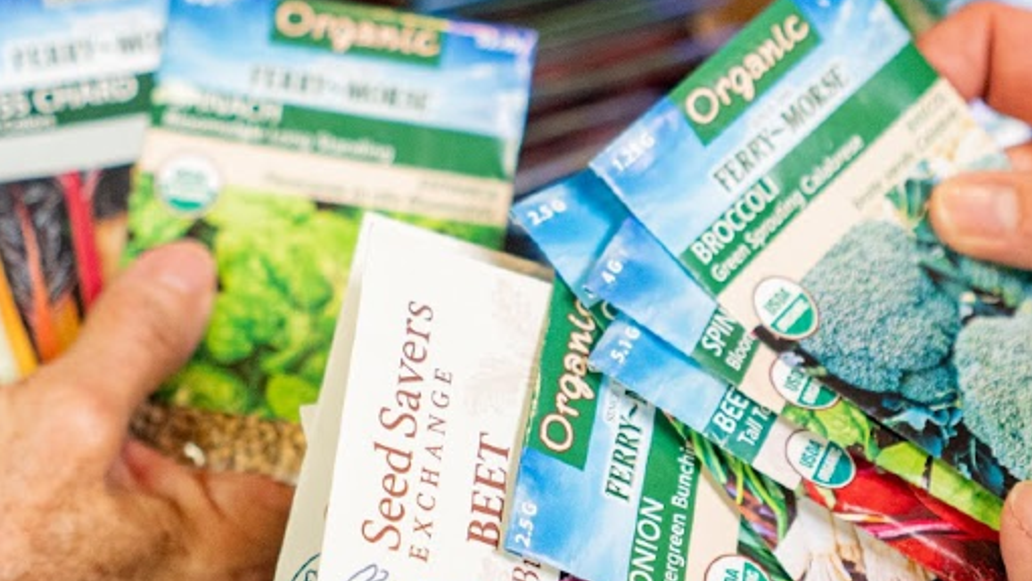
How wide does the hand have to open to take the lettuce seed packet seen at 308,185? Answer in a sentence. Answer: The lettuce seed packet seen at 308,185 measures 3.0 inches across.
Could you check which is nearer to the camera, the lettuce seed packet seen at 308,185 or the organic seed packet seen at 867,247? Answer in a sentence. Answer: Of the lettuce seed packet seen at 308,185 and the organic seed packet seen at 867,247, nearest the camera position is the organic seed packet.
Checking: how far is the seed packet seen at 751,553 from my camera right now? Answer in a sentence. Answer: The distance between the lens and the seed packet seen at 751,553 is 10.7 inches.
